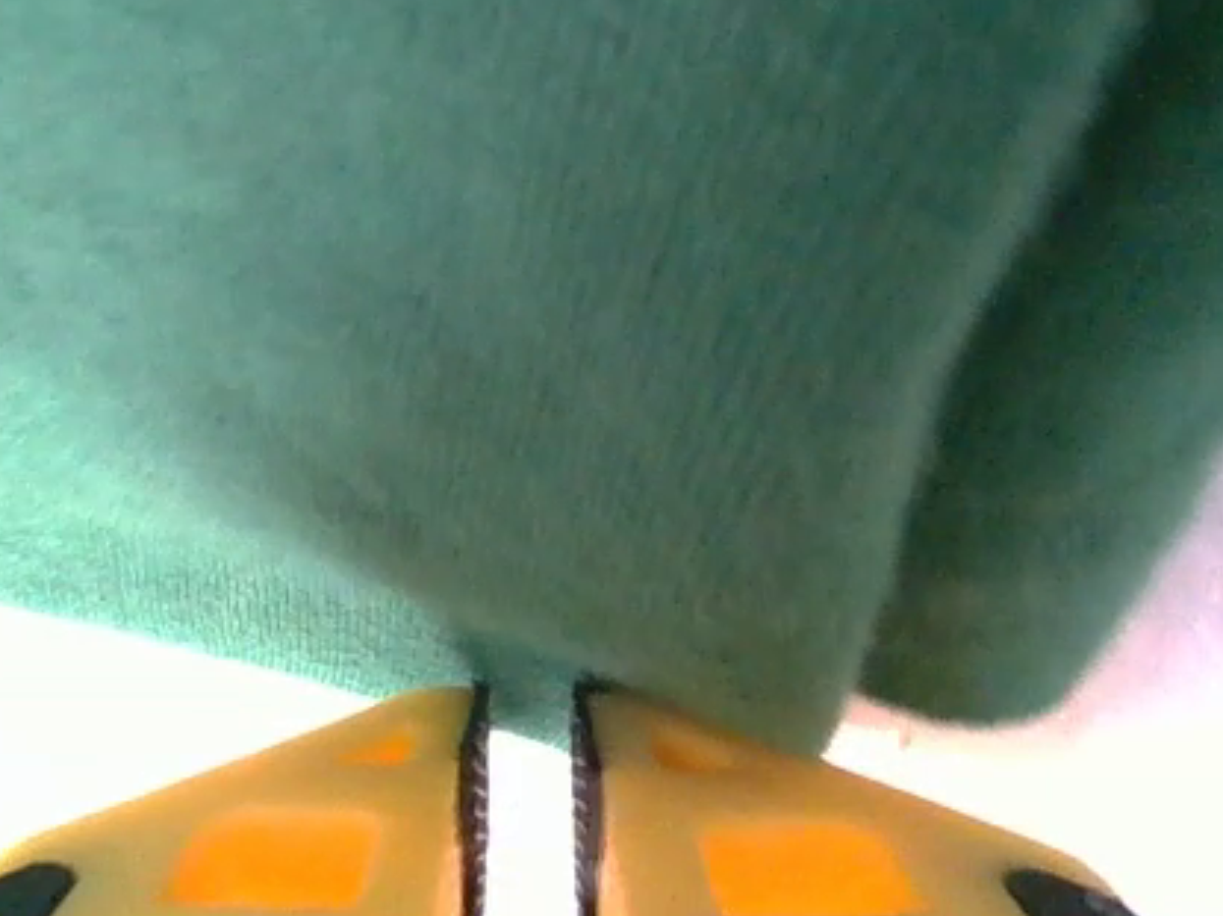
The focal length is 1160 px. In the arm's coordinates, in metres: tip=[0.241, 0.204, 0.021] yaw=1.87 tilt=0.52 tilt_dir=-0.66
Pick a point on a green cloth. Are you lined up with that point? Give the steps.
Green cloth: at (670, 160)
Where the gripper would land: (565, 677)
Error right in the image ≈ 0.000 m
Error up in the image ≈ 0.044 m
Image right, in the arm's axes = (cos(yaw), sin(yaw)) = (cos(1.87), sin(1.87)) = (-0.295, 0.956)
Image up, in the arm's axes = (-sin(yaw), cos(yaw)) = (-0.956, -0.295)
Move = error right × image right + error up × image up = 0.000 × (-0.295, 0.956) + 0.044 × (-0.956, -0.295) = (-0.042, -0.013) m
Goal = tip + move = (0.241, 0.204) + (-0.042, -0.013) = (0.199, 0.191) m
Distance to move = √((-0.042)² + (-0.013)²) = 0.044 m
Lined up (within 0.02 m)? 0.044 ≥ 0.02, so no
